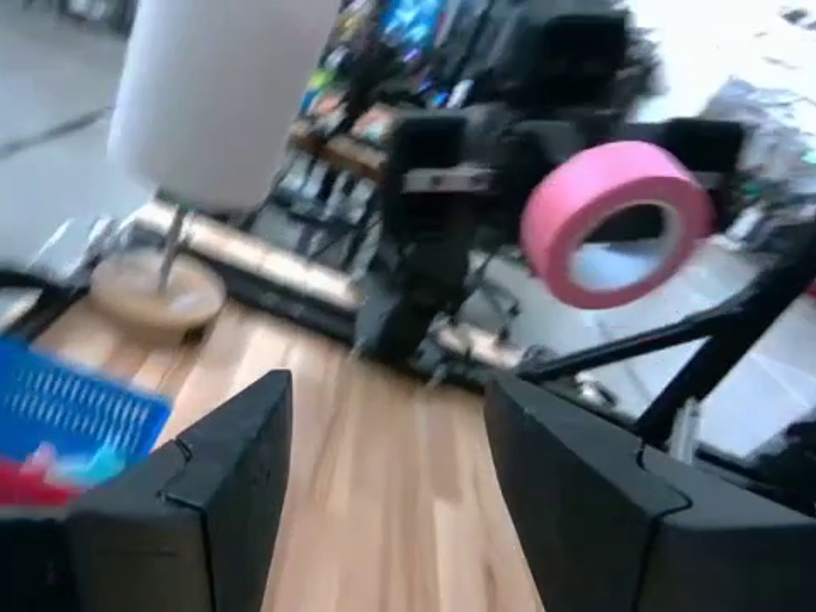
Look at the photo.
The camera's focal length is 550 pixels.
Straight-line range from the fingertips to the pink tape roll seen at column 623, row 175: 13.6cm.
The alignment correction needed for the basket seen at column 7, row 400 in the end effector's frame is 27.8cm to the left and 16.0cm down.
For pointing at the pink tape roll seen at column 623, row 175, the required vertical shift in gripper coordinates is up.
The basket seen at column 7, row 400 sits 43.6cm from the camera.
